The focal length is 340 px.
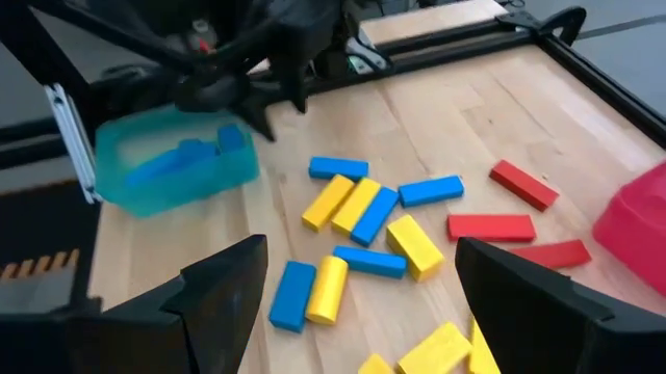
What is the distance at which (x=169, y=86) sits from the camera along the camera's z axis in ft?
1.77

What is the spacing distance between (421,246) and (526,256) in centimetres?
11.0

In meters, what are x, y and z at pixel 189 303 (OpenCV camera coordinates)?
(-0.026, 0.021, 0.062)

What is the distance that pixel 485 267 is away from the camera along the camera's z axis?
9.0 centimetres

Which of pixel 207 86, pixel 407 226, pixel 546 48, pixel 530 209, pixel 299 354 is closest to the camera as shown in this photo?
pixel 207 86

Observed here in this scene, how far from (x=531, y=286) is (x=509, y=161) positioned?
415 millimetres

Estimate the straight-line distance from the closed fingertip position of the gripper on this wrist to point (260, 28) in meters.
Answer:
0.23

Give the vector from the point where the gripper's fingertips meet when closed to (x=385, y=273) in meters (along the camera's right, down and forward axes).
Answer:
(0.044, 0.070, 0.243)

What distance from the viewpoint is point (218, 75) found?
0.27m

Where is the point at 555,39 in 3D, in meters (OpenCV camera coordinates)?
(0.372, -0.251, 0.560)

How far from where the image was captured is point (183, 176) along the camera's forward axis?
390mm

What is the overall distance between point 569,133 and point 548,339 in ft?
1.62

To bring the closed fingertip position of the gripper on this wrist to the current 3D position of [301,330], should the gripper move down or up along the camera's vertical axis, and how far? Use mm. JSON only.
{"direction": "down", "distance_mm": 118}

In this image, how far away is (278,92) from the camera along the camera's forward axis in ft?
1.74

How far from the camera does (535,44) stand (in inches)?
23.03

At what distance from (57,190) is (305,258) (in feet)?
5.92

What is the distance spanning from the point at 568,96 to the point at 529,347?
0.56 meters

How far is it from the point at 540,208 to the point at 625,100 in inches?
9.24

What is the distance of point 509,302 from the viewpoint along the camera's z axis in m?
0.08

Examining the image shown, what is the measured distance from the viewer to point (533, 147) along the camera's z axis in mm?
451

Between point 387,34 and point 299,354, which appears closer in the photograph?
point 299,354

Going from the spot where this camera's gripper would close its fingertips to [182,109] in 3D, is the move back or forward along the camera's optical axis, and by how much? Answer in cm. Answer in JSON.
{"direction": "forward", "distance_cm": 17.0}

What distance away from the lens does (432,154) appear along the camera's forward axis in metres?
0.46

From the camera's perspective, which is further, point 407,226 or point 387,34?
point 387,34

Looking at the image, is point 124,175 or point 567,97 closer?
point 124,175

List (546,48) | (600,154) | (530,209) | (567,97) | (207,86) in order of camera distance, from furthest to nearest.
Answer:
(546,48)
(567,97)
(600,154)
(530,209)
(207,86)

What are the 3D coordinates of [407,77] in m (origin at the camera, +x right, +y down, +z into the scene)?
(0.123, -0.186, 0.559)
